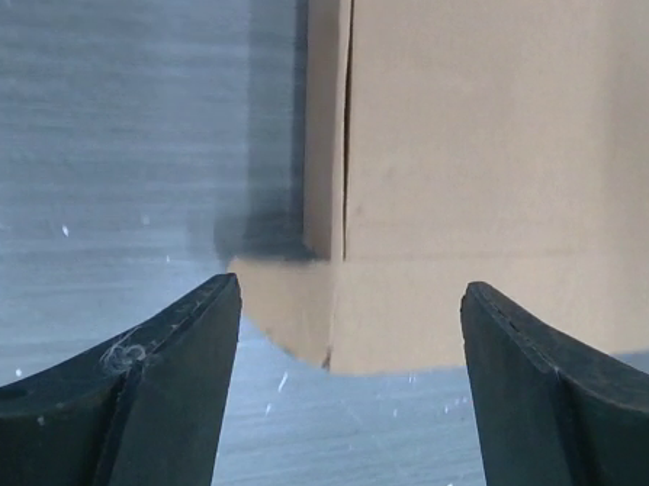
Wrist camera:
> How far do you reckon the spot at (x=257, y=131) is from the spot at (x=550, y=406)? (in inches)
9 inches
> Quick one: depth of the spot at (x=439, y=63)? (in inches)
10 inches
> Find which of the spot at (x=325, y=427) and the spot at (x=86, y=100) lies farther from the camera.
the spot at (x=325, y=427)
